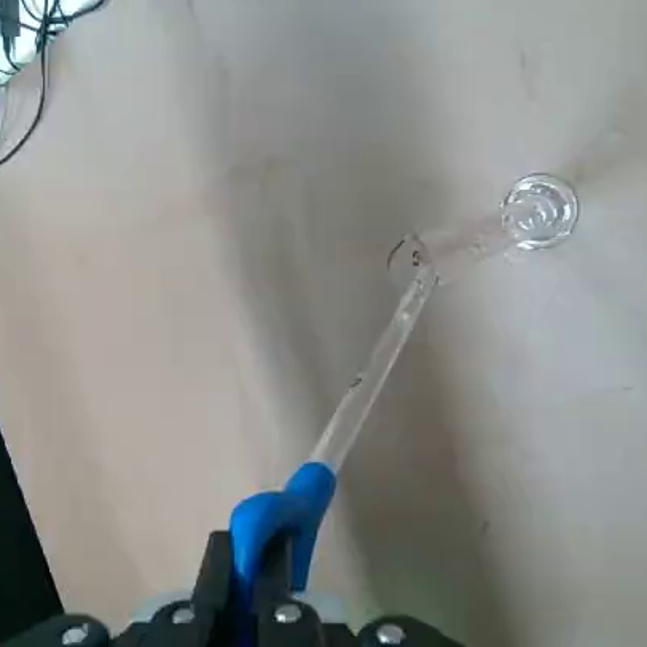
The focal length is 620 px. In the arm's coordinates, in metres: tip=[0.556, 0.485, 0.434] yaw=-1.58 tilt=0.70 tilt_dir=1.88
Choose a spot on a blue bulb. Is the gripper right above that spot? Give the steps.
Blue bulb: pixel (274, 518)
Spot straight below the gripper: (629, 273)
Error right in the image ≈ 0.005 m (measured parallel to the ground, though from here the point appears left of the landing spot)
Error up in the image ≈ 0.014 m (measured parallel to the ground, though from here the point appears below the landing spot)
Image right, in the arm's axes = (cos(yaw), sin(yaw)) = (cos(-1.58), sin(-1.58)) = (-0.009, -1.000)
Image up, in the arm's axes = (-sin(yaw), cos(yaw)) = (1.000, -0.009)
Move = error right × image right + error up × image up = 0.005 × (-0.009, -1.000) + 0.014 × (1.000, -0.009) = (0.014, -0.005) m
Target = tip + move = (0.556, 0.485) + (0.014, -0.005) = (0.570, 0.480) m
Length of the move = √(0.014² + (-0.005)²) = 0.015 m
Lined up (within 0.02 m)? 0.015 < 0.02, so yes
